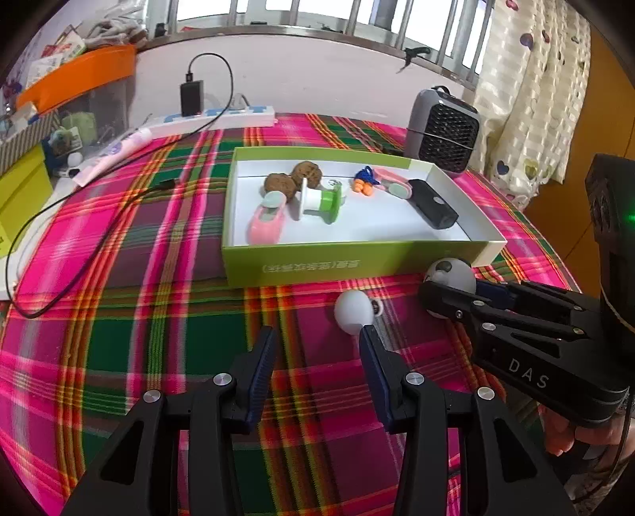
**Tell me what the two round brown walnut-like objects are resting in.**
They are in the open green-rimmed box with a white interior.

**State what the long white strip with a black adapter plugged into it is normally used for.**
It is used to supply electricity to several devices from one outlet.

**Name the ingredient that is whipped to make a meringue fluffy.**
Egg whites

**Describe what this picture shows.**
Black robot grippers reach over a table with a colorful plaid cloth, where a shallow green and white box holds small objects, with a power strip and a gray and black device behind it near a window.

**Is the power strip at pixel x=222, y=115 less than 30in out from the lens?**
Yep.

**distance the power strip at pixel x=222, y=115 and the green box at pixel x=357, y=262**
Roughly 14.4in.

